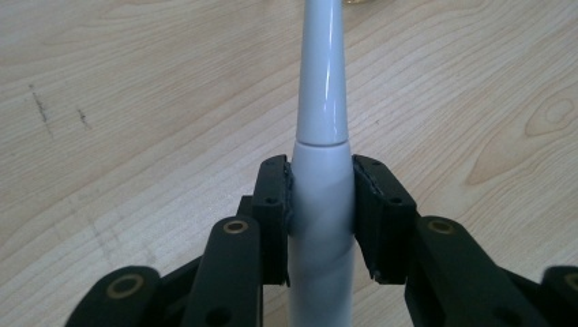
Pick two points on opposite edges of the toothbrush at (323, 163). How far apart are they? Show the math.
Real size ≈ 1.8 cm
Endpoints: (292, 163), (351, 163)
Apparent size = 351 − 292 = 59 px
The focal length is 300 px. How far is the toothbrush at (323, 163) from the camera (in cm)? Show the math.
Distance from the camera = focal length × real size / apparent size = 300 × 1.8 / 59 = 9.2 cm
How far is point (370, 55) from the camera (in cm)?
20.8
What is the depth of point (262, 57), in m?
0.20
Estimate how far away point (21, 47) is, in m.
0.20
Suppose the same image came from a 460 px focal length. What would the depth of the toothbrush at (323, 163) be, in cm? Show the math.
Distance from the camera = focal length × real size / apparent size = 460 × 1.8 / 59 = 14.0 cm
